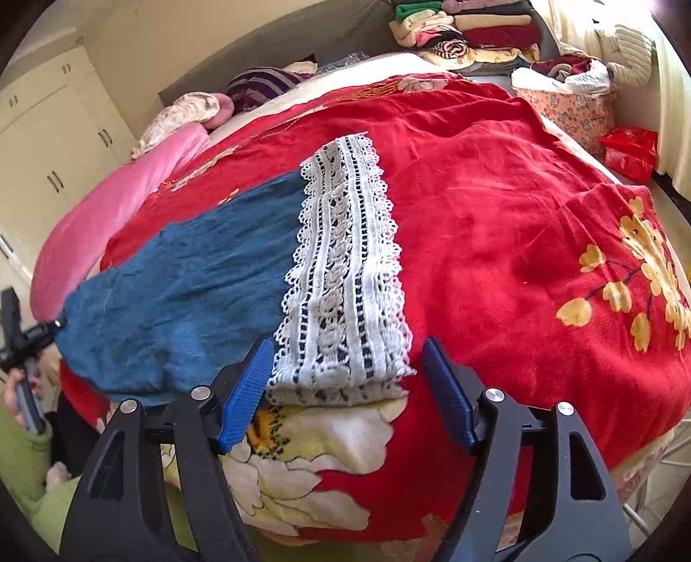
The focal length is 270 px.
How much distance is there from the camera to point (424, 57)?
1.070m

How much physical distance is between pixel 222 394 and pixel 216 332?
100mm

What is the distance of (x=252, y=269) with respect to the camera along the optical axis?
185 millimetres

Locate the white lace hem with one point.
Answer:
[346,268]

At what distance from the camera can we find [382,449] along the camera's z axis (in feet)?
0.291

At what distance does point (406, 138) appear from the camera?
9.67 inches

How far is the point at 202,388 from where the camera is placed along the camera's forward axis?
73mm

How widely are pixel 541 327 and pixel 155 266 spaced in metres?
0.341

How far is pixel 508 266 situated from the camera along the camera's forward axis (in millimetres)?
132

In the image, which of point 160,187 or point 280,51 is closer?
point 160,187

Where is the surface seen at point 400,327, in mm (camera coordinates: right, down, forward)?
(24, 22, 112)

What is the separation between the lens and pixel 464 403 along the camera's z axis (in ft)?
0.226

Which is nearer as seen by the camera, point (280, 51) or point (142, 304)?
point (142, 304)

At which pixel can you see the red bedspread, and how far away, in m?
(497, 216), 0.151 m

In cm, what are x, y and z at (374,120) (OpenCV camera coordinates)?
(3.8, -20.1, 30.1)

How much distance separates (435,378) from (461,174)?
162 mm

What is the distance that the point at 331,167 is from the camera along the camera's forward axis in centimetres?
20.4

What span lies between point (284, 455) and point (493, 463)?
98 millimetres
